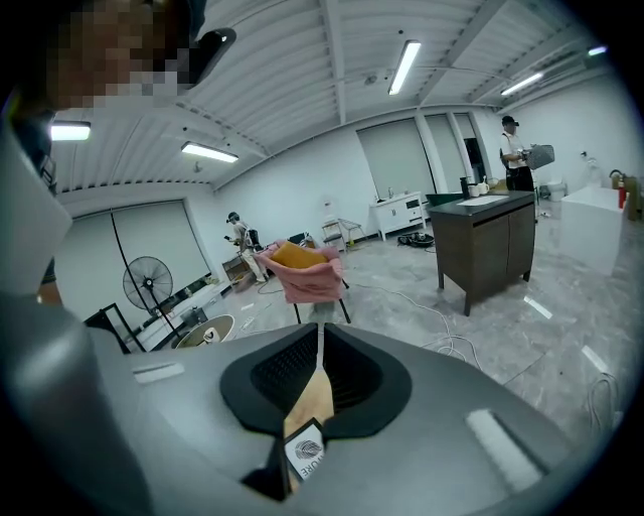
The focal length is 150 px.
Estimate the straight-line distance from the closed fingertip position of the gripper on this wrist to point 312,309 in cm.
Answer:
168.3

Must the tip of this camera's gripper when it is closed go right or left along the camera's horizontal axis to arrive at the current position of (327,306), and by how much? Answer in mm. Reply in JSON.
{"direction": "right", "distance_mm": 78}

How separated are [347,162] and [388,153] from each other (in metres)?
1.007

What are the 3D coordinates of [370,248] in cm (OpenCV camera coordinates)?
(97.4, -12.3, 290.2)

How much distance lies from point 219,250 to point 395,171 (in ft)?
15.725

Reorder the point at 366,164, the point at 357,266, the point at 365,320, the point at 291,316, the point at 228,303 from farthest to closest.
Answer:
the point at 366,164
the point at 228,303
the point at 357,266
the point at 291,316
the point at 365,320

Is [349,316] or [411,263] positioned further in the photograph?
[411,263]

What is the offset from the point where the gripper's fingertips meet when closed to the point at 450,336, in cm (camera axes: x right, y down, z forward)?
(87.1, 49.2, 65.9)

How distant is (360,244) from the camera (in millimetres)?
3399

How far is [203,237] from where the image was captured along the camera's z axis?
320.1 cm

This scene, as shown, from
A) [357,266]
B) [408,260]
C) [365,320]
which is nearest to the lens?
[365,320]

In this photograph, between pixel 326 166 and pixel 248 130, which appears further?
pixel 326 166

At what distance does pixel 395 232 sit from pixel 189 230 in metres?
4.931

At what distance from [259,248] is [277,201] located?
1.270m

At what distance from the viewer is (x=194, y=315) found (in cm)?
225.3

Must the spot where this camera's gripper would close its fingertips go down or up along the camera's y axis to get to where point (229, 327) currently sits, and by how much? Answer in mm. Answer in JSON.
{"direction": "down", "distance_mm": 530}

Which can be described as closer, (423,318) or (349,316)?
(423,318)

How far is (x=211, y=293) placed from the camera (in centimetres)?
289.0

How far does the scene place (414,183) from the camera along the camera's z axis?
10.120ft

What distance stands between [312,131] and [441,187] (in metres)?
3.246

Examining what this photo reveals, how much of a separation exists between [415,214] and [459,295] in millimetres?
2256

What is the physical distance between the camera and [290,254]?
4.999ft

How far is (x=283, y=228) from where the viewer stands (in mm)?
3775

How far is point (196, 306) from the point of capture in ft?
7.988

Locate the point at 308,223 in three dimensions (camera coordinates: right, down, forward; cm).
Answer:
(-30.8, -76.3, 364.1)

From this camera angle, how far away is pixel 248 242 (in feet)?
9.722

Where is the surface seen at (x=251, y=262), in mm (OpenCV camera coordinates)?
(-1514, 170, 3123)
